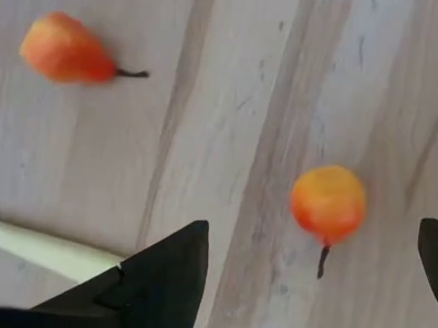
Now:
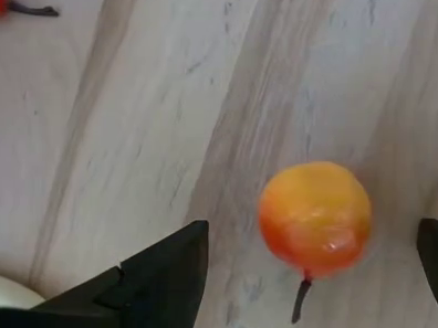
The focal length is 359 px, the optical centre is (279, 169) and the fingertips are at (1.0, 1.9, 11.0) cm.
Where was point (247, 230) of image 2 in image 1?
[283, 215]
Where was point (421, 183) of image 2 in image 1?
[403, 177]
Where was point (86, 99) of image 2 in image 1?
[169, 132]
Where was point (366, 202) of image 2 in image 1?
[363, 192]
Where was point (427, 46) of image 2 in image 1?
[401, 81]
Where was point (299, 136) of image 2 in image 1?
[315, 147]
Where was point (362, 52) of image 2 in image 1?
[356, 88]
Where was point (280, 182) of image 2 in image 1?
[304, 181]
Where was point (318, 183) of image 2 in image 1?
[330, 180]
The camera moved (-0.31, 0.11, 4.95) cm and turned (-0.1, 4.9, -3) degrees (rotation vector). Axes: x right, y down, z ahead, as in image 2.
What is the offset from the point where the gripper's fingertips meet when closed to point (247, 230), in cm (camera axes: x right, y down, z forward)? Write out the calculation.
In image 1: (283, 215)
Lens distortion: small
Without the rotation = (283, 215) rotated by (0.1, -4.9, 3) degrees = (250, 214)
Disparity in y = 214 - 230 = -16 px
Pixels from centre = 214 - 169 = 45 px
Depth = (focal length * move down - pixels from centre * move ahead) / disparity = (359 * 0.11 - 45 * 4.95) / (-16) = (39.49 - 222.75) / (-16) = -183.26 / (-16) = 11.5 cm
Right of the camera = (x - centre x) * depth / focal length = (247 - 279) * 11.5 / 359 = -1.0 cm
Down from the camera = (y - centre y) * depth / focal length = (230 - 169) * 11.5 / 359 = 2.0 cm
From the fingertips = (right, down, depth) - fingertips = (-1.0, 2.0, 11.5) - (1.0, 1.9, 11.0) = (-2.0, 0.1, 0.5) cm
Between the fingers? maybe
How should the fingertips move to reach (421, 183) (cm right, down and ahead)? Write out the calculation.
In image 1: (403, 177)
Lens distortion: small
Without the rotation = (403, 177) rotated by (0.1, -4.9, 3) degrees = (369, 182)
Disparity in x = 369 - 421 = -52 px
Pixels from centre = 369 - 279 = 90 px
Depth = (focal length * move right - pixels from centre * move ahead) / disparity = (359 * (-0.31) - 90 * 4.95) / (-52) = (-111.29 - 445.5) / (-52) = -556.79 / (-52) = 10.7 cm
Right of the camera = (x - centre x) * depth / focal length = (421 - 279) * 10.7 / 359 = 4.2 cm
Down from the camera = (y - centre y) * depth / focal length = (183 - 169) * 10.7 / 359 = 0.4 cm
From the fingertips = (right, down, depth) - fingertips = (4.2, 0.4, 10.7) - (1.0, 1.9, 11.0) = (3.2, -1.5, -0.3) cm
Between the fingers? maybe
